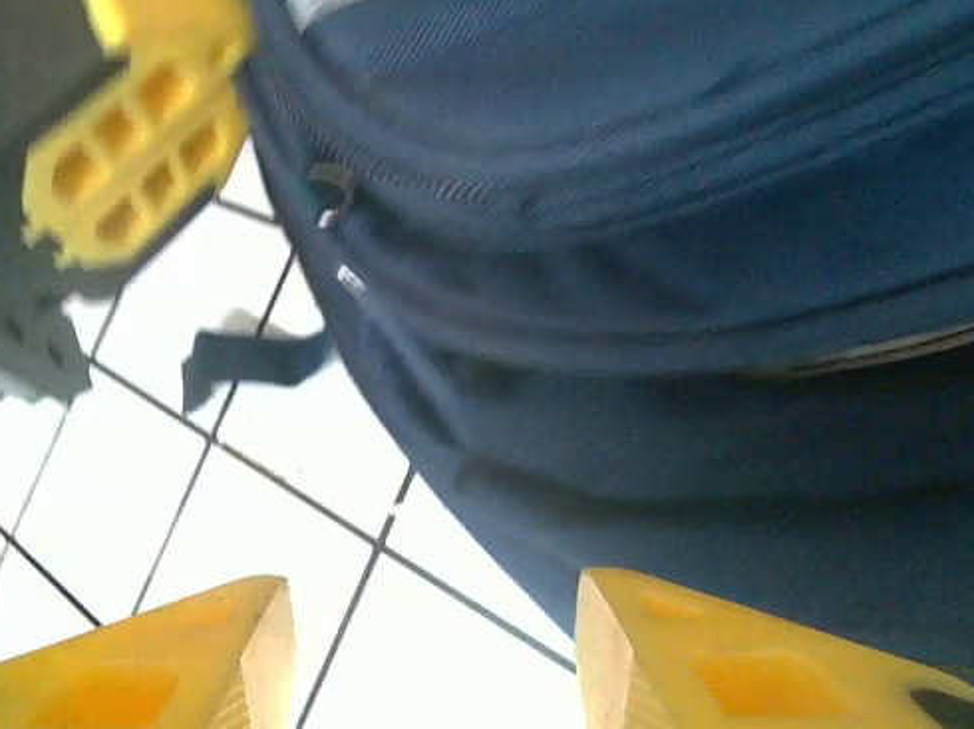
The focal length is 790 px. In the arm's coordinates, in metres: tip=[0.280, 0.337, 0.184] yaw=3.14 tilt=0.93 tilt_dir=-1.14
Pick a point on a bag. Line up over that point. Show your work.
Bag: pixel (676, 138)
Where the gripper would land: (713, 606)
Gap right in the picture ≈ 0.034 m (measured in the arm's xy plane; from this camera angle, the point appears left of the landing spot)
Gap up in the picture ≈ 0.056 m
Picture right, in the arm's axes = (cos(yaw), sin(yaw)) = (cos(3.14), sin(3.14)) = (-1.000, 0.002)
Picture up, in the arm's axes = (-sin(yaw), cos(yaw)) = (-0.002, -1.000)
Move = gap right × picture right + gap up × picture up = 0.034 × (-1.000, 0.002) + 0.056 × (-0.002, -1.000) = (-0.034, -0.056) m
New position = tip + move = (0.280, 0.337) + (-0.034, -0.056) = (0.246, 0.281) m
Distance to move = √((-0.034)² + (-0.056)²) = 0.066 m
Lined up to begin with (within 0.02 m)? 0.066 ≥ 0.02, so no
